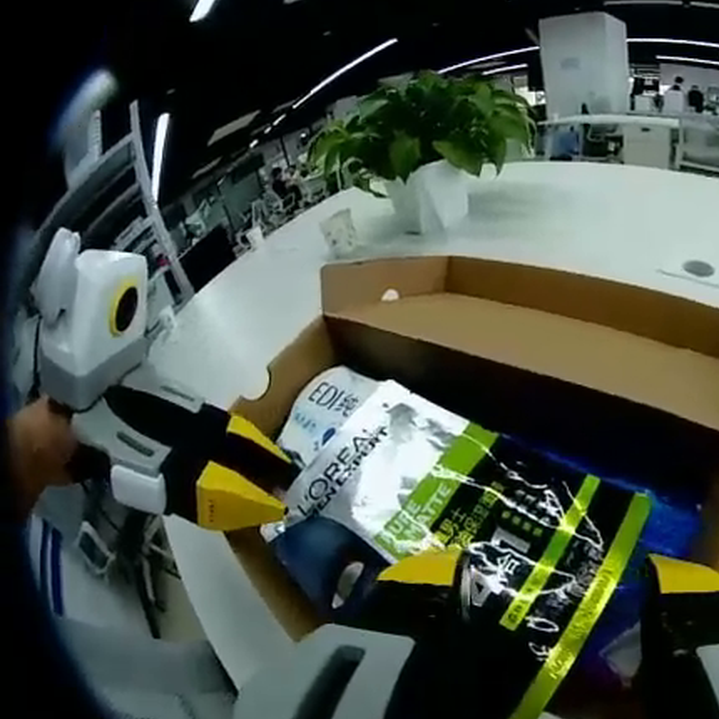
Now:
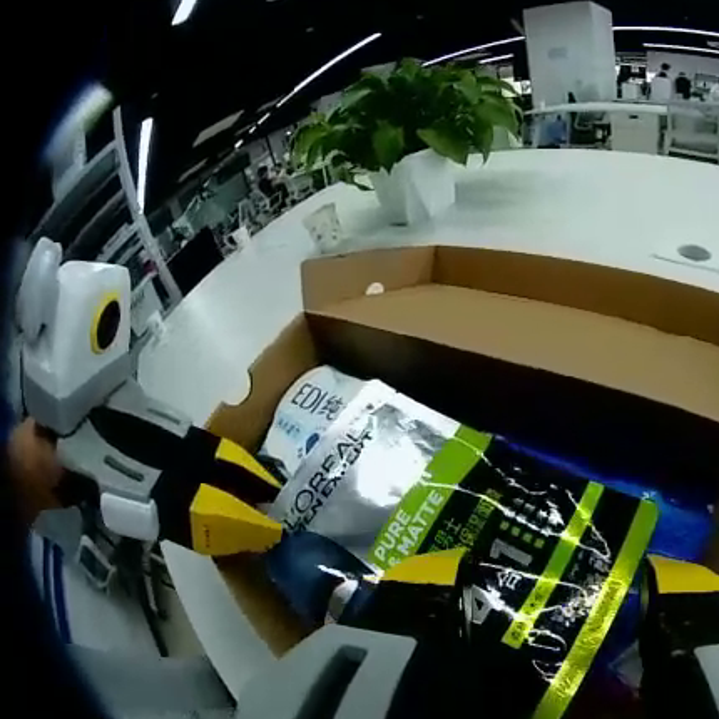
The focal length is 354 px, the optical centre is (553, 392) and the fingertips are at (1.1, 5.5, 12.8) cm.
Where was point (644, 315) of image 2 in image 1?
[646, 327]
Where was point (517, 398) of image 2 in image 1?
[523, 401]
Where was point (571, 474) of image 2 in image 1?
[570, 469]
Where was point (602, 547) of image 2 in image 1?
[595, 537]
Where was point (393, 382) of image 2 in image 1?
[407, 383]
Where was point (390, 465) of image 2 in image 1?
[402, 458]
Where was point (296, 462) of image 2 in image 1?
[312, 454]
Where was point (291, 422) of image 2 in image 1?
[308, 417]
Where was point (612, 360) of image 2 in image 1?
[613, 369]
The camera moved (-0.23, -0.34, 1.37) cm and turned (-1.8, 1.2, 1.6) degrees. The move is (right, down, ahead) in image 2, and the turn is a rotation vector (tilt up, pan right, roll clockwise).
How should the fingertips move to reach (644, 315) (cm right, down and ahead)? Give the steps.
Same point in image 1: (646, 327)
Lens distortion: small
With the camera's turn undone = (646, 327) rotated by (1.8, -1.2, -1.6) degrees = (637, 313)
Parallax in x = 637 − 644 = -7 px, too small to triangulate
Estimated depth ≈ 26.3 cm
Right of the camera ≈ 7.1 cm
Down from the camera ≈ -6.0 cm
From the fingertips = (right, down, depth) − fingertips = (7.1, -6.0, 26.3) − (1.1, 5.5, 12.8) = (6.0, -11.5, 13.5) cm
Would closing now pinch that exact spot? no
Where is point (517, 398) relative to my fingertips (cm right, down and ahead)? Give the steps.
Same point in image 1: (523, 401)
Lens distortion: small
With the camera's turn undone = (523, 401) rotated by (1.8, -1.2, -1.6) degrees = (516, 391)
Parallax in y = 391 − 398 = -7 px, too small to triangulate
Estimated depth ≈ 15.9 cm
Right of the camera = (x − centre x) × depth ÷ focal length = (517 − 553) × 15.9 ÷ 354 = -1.6 cm
Down from the camera = (y − centre y) × depth ÷ focal length = (398 − 392) × 15.9 ÷ 354 = 0.3 cm
From the fingertips = (right, down, depth) − fingertips = (-1.6, 0.3, 15.9) − (1.1, 5.5, 12.8) = (-2.7, -5.2, 3.1) cm
Would closing now pinch that exact spot? no
